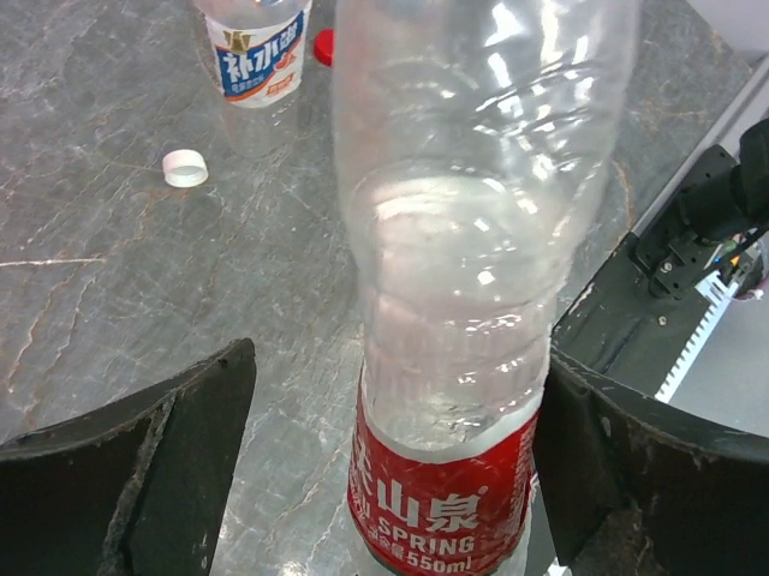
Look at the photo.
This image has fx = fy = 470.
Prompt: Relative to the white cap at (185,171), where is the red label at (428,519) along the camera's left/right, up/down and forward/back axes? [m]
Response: 0.16 to the right, then 0.13 down, then 0.25 back

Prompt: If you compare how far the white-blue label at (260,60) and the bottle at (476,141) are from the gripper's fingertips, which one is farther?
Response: white-blue label

